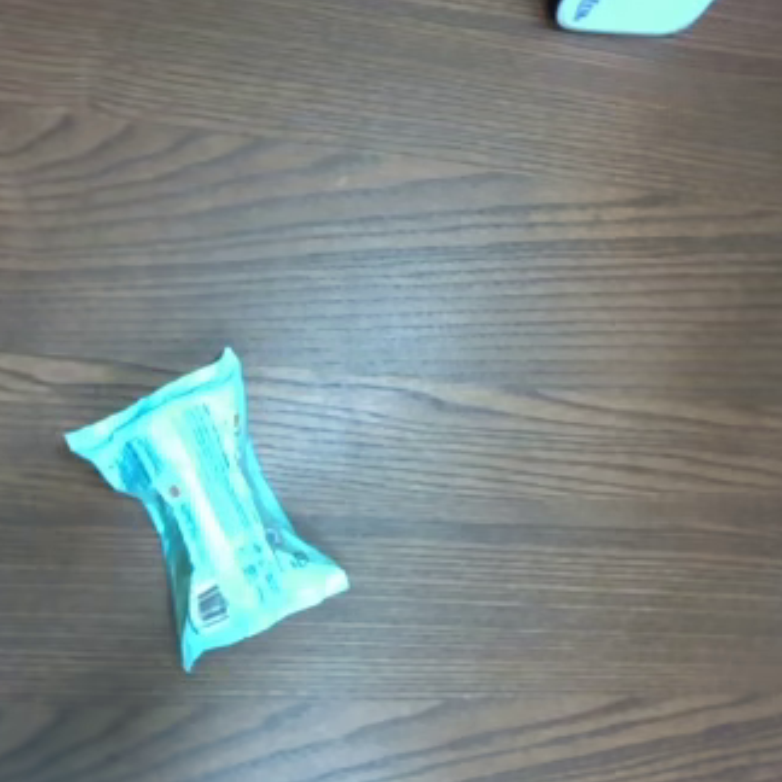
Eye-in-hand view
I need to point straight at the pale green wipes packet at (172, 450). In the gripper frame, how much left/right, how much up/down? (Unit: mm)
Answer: Left by 95 mm, then down by 107 mm
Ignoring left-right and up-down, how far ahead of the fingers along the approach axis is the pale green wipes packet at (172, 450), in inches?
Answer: 9.1 in
